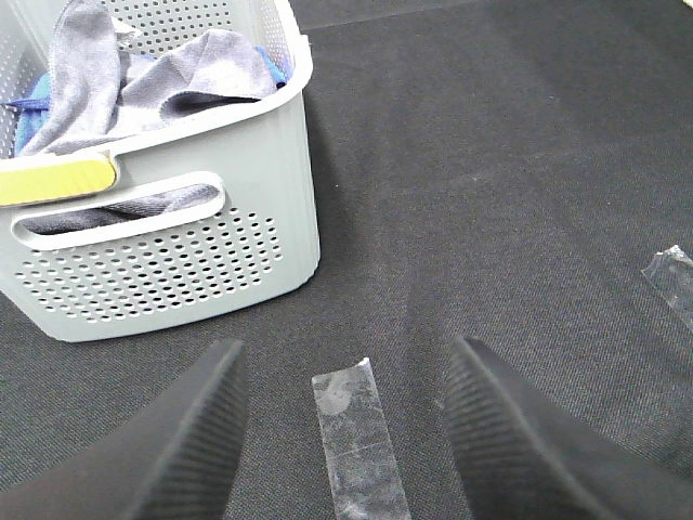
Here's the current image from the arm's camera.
The z-distance from the camera to the bright blue cloth at (38, 87) is 49 centimetres.
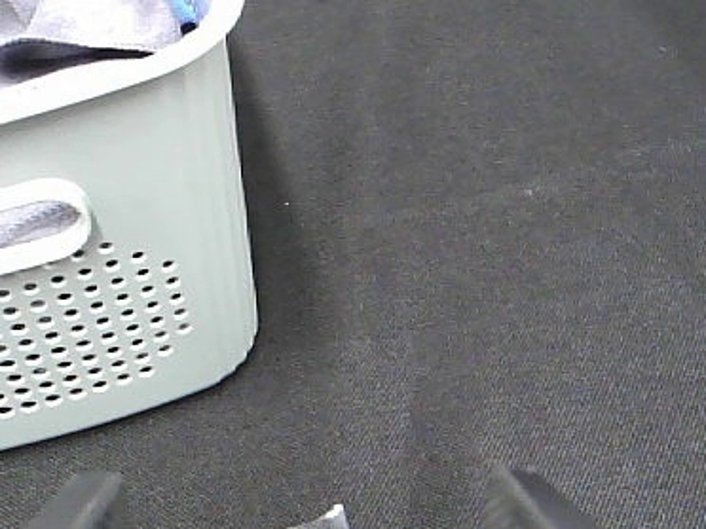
The z-distance from the camera to the surface at (403, 61) is 60 centimetres.
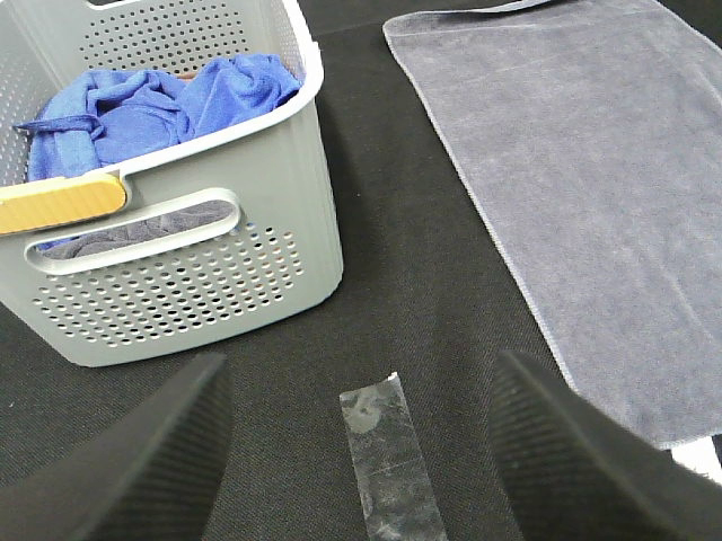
The z-distance from the camera to the surface at (225, 438) is 12 centimetres.
